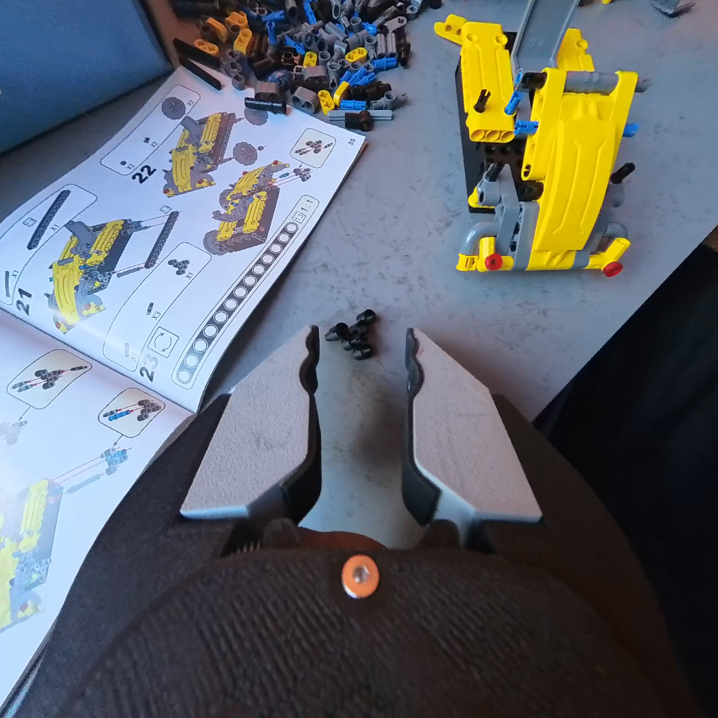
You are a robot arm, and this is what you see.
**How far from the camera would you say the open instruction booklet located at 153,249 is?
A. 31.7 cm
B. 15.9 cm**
B

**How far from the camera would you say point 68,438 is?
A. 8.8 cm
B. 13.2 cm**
B

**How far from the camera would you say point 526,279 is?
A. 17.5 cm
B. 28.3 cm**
A

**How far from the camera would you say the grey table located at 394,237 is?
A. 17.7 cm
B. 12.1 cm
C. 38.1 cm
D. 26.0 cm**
A

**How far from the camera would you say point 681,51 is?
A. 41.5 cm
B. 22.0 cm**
B

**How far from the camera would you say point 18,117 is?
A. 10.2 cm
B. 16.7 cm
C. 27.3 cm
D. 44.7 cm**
B

